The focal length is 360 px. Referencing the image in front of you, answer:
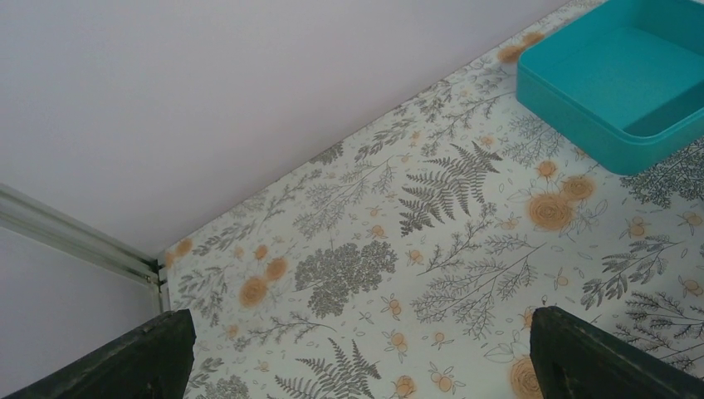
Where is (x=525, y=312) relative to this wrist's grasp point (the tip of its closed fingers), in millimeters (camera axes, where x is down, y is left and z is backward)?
(75, -163, -249)

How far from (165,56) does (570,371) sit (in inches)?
17.06

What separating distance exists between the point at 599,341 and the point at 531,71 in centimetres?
42.5

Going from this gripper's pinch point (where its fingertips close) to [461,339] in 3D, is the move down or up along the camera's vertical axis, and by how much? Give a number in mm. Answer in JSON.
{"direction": "down", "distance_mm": 103}

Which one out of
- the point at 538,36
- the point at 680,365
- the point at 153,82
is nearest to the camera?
the point at 680,365

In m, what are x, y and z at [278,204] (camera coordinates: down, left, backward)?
(0.009, 0.109, -0.524)

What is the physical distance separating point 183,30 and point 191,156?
16.9cm

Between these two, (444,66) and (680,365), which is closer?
(680,365)

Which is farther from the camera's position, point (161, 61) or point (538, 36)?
point (538, 36)

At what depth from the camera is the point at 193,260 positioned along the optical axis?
522 millimetres

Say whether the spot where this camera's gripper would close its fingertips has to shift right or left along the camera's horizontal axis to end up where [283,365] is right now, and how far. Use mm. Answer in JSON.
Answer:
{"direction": "left", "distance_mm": 79}

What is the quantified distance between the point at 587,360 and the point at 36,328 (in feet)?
1.604

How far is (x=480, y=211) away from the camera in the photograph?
1.358 ft

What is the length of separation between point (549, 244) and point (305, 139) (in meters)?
0.349

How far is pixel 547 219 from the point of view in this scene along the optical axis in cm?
38.3

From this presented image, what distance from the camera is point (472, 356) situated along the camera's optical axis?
33.9 cm

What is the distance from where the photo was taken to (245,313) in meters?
0.447

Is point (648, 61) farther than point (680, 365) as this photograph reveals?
Yes

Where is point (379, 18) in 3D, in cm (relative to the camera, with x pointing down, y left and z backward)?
(-22.5, -3.3, -44.8)

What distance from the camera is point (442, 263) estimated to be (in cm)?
39.7

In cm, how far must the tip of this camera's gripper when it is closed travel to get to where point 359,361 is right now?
30.7

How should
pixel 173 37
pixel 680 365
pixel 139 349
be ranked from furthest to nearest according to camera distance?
pixel 173 37 > pixel 680 365 > pixel 139 349

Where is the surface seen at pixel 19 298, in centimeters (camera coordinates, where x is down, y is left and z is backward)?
(10.3, 34.7, -37.1)

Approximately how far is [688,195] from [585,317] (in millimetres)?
163

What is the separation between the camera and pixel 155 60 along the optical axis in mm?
378

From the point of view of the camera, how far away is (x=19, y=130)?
0.372m

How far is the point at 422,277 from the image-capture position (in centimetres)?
39.6
